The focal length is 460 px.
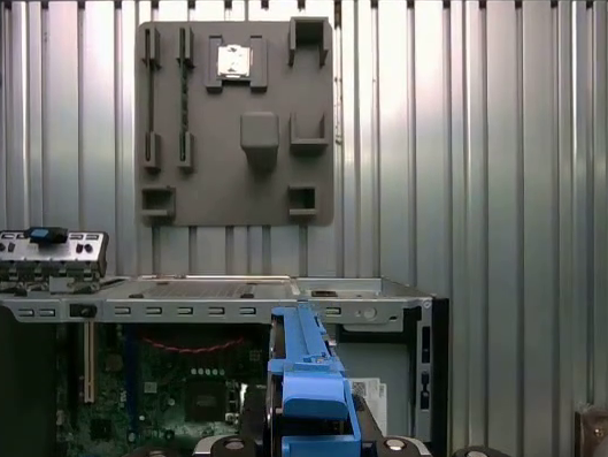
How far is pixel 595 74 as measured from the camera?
52.2cm

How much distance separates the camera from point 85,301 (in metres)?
0.31

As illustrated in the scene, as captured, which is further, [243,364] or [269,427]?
[243,364]

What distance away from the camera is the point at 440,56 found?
0.51 meters

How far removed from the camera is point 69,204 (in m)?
0.48

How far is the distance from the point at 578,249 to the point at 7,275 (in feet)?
1.87

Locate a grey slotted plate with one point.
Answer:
[235,117]

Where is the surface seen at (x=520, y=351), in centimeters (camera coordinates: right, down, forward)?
(23.9, 13.6, 51.0)

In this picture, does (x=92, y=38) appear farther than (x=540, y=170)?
No

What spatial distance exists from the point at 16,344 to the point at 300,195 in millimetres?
291

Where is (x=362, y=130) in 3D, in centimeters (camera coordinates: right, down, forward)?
(6.4, -10.7, 50.3)

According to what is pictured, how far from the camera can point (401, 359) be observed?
0.34 metres

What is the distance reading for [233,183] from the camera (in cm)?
48.4

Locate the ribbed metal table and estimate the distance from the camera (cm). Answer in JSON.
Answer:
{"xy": [510, 187], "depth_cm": 51.3}

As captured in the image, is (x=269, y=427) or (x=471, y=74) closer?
(x=269, y=427)

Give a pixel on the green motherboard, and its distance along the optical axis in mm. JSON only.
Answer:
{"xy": [189, 394], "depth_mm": 464}

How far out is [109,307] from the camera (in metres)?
0.31

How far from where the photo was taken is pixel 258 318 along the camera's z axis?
31.7cm

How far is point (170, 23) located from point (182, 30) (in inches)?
1.44

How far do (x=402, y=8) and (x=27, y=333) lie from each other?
1.646ft
